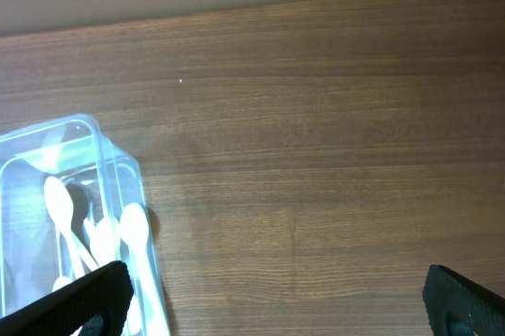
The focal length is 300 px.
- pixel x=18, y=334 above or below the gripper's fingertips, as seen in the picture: below
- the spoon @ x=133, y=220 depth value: 34 cm
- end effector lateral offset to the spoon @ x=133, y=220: 16 cm to the left
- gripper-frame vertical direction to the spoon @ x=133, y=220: down
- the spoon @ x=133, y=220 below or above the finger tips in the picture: above
